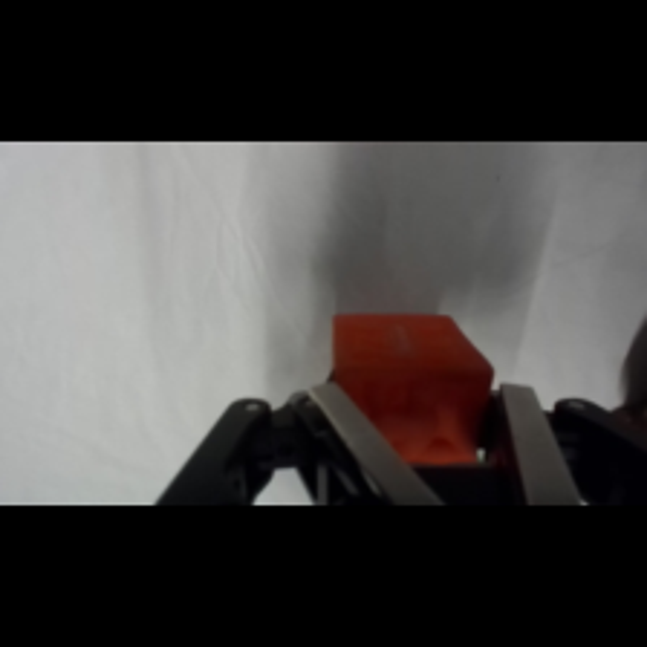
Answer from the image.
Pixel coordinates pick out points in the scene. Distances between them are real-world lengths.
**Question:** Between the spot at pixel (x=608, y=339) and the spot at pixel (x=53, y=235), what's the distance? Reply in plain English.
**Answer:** Looks like 329 millimetres.

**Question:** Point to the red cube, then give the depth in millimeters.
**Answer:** (x=405, y=382), 117 millimetres

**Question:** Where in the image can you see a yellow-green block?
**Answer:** I can't find the yellow-green block in this picture.

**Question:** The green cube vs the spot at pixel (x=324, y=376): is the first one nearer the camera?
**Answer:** The camera can't see the green cube from here.

